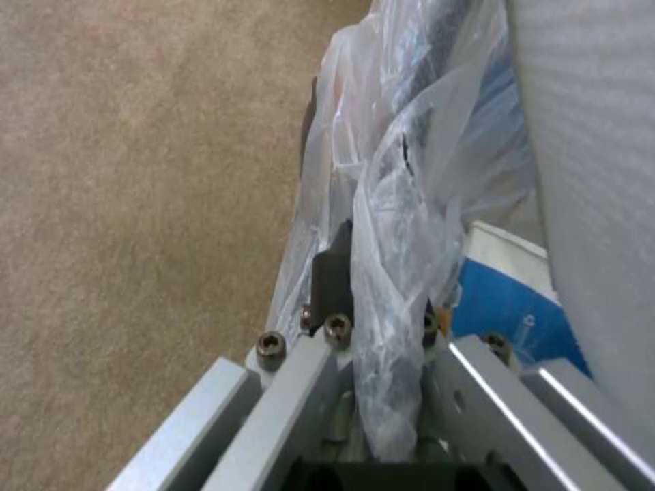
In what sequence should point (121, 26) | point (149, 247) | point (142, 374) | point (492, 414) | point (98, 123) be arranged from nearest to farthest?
point (492, 414), point (142, 374), point (149, 247), point (98, 123), point (121, 26)

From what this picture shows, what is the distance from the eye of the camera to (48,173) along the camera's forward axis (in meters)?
0.406

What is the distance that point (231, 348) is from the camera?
1.237 ft

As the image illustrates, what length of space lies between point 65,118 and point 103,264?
179 millimetres

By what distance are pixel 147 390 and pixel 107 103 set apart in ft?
1.026

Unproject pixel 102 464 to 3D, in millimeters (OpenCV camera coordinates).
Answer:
(-214, 152, 313)

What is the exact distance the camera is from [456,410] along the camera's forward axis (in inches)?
3.46

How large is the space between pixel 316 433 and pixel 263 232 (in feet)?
1.203

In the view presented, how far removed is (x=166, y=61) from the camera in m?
0.513

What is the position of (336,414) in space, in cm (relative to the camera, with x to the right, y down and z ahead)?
(0.2, 3.6, 9.7)

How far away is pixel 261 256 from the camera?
0.426 metres

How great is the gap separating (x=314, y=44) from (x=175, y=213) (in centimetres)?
34.9

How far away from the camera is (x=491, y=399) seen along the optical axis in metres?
0.074

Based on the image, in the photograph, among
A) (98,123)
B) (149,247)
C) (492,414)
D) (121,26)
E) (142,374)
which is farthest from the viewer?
(121,26)

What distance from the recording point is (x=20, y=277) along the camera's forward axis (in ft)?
1.170

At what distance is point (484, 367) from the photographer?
0.081 m

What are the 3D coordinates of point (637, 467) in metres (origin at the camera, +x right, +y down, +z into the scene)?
(0.056, 0.030, 0.061)

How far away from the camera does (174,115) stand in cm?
47.8

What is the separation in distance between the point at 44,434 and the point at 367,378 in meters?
0.367

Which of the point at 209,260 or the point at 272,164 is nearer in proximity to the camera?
the point at 209,260

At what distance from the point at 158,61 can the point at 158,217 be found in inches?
8.45

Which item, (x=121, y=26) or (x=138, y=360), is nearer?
(x=138, y=360)

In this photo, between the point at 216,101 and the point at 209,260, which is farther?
the point at 216,101
